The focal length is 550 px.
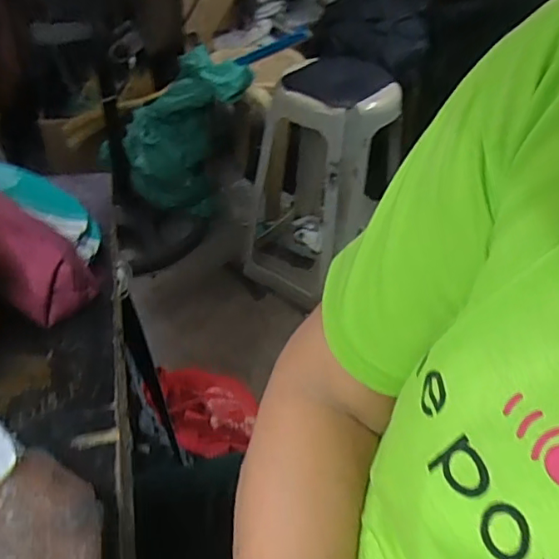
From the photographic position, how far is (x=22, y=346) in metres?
0.436

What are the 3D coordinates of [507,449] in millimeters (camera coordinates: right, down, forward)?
(83, 62, 202)

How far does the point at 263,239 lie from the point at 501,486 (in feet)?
4.670

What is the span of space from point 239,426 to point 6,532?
67.6 centimetres

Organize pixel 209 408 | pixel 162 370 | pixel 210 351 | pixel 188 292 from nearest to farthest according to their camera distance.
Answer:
1. pixel 209 408
2. pixel 162 370
3. pixel 210 351
4. pixel 188 292

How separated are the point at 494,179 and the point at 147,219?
1503 mm

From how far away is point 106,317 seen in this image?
0.457 meters

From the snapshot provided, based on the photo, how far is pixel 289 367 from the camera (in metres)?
0.344

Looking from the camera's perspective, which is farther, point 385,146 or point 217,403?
point 385,146

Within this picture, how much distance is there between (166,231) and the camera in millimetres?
1666

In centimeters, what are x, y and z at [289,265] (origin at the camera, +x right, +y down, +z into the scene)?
(2.7, -3.9, 156.7)

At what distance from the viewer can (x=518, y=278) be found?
20.4 cm

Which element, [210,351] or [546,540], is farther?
[210,351]

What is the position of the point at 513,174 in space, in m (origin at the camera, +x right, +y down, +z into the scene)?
(0.088, -0.040, 0.209)

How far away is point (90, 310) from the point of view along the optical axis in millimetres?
453

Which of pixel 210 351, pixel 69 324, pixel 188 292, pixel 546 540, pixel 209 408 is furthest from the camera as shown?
pixel 188 292

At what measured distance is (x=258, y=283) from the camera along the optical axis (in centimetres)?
153.2

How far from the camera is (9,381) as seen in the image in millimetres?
414

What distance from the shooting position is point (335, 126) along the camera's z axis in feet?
3.858

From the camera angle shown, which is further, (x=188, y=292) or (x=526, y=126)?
(x=188, y=292)

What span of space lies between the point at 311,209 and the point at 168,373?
710 mm

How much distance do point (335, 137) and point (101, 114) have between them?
2.403ft

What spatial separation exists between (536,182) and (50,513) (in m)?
0.306
